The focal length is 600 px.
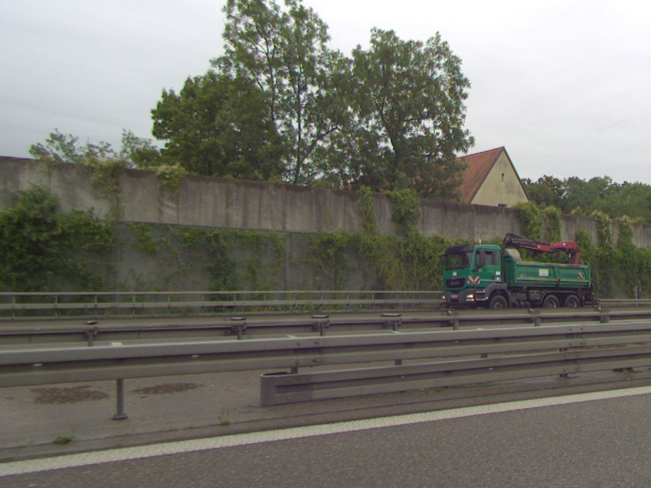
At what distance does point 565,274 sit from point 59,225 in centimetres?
2188

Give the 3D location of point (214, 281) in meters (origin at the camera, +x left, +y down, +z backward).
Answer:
(4.88, 1.65, -27.80)

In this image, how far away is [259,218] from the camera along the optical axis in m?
29.7

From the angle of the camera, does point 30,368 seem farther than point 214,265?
No

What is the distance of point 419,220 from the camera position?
112 ft

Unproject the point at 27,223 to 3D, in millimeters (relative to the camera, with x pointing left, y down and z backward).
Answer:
(11022, -719, -24214)

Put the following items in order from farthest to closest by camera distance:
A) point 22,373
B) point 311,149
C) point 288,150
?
1. point 311,149
2. point 288,150
3. point 22,373

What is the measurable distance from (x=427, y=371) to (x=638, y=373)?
353 centimetres

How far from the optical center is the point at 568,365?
8106 millimetres

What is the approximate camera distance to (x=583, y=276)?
27.8m

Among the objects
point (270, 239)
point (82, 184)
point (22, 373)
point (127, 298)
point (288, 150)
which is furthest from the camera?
point (288, 150)

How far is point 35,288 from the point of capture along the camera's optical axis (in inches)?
929

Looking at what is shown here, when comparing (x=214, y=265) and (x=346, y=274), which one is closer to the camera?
(x=214, y=265)

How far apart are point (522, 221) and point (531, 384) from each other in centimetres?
3225

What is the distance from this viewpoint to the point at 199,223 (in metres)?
27.8

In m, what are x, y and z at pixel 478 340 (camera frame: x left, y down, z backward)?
(-1.93, 1.16, -7.38)

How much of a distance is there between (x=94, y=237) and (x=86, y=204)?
1536 millimetres

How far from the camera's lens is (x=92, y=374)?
18.7ft

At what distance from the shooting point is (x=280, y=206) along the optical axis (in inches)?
1197

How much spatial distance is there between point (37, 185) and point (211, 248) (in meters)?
7.17

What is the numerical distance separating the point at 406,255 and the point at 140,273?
13686mm

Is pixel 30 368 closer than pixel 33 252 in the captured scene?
Yes

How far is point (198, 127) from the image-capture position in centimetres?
3757
